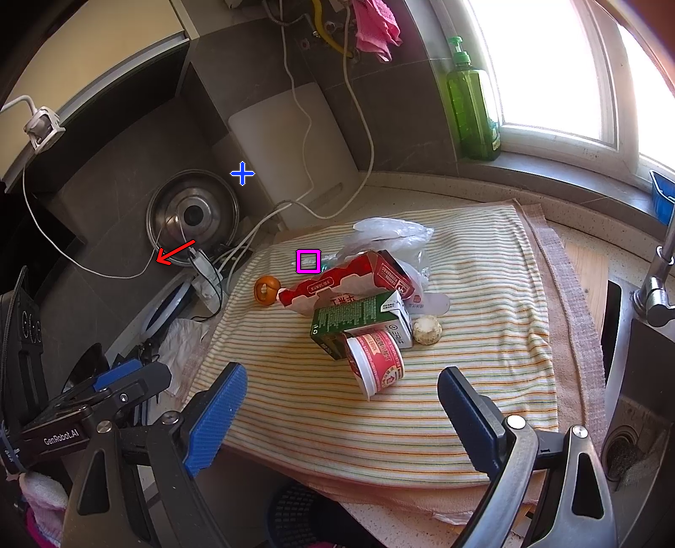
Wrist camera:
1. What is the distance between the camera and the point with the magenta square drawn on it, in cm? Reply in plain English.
Roughly 48.7 cm from the viewpoint.
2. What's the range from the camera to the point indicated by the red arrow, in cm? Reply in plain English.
Somewhere near 66.8 cm.
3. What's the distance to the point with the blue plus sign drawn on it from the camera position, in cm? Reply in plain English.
60.1 cm from the camera.
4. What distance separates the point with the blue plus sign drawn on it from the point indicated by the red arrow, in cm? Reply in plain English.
38.7 cm
